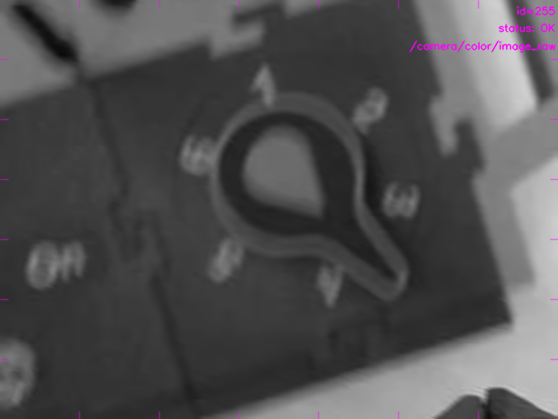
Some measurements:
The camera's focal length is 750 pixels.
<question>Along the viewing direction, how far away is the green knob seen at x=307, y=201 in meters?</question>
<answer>About 0.218 m</answer>
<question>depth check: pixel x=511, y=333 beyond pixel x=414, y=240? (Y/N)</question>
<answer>Y</answer>
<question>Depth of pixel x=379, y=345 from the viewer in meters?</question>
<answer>About 0.219 m</answer>
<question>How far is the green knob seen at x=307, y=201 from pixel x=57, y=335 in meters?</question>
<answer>About 0.085 m</answer>
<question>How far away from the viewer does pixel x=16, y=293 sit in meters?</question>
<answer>About 0.241 m</answer>
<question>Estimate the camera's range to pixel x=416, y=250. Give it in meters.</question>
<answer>About 0.218 m</answer>
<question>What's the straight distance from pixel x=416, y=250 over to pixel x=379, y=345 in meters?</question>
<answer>About 0.030 m</answer>
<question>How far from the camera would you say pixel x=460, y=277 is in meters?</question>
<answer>About 0.216 m</answer>
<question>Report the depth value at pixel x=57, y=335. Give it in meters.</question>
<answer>About 0.237 m</answer>
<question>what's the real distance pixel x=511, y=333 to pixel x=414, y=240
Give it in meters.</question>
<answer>About 0.107 m</answer>
